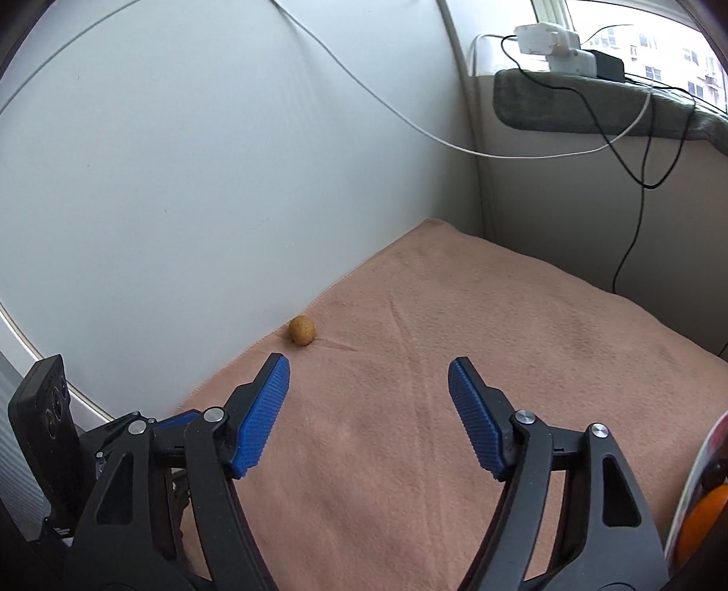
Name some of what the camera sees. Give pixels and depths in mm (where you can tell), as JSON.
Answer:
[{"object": "kiwi", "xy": [302, 329], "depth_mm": 278}, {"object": "orange", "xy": [703, 515]}, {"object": "bare towel", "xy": [433, 364], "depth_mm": 224}]

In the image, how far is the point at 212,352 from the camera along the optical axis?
0.26m

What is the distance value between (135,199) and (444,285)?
0.30 m

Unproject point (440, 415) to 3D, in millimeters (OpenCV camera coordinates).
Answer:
(56, 89, 190)

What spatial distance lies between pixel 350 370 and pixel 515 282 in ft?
0.60

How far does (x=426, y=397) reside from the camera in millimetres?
204

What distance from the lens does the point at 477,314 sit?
245 mm

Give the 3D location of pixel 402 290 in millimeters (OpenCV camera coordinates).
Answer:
(40, -5, 298)

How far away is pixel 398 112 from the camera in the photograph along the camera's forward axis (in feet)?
0.92

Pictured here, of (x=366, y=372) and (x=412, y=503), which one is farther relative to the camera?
(x=366, y=372)

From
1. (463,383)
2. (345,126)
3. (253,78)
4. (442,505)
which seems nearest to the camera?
(463,383)

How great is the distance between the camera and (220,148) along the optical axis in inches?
7.54

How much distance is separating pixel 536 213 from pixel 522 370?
0.958 feet

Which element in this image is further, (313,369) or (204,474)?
(313,369)

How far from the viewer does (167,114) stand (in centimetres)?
14.8

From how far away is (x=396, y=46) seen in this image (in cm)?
23.5

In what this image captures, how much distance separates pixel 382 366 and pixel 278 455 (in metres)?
0.12

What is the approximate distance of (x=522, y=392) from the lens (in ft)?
0.58
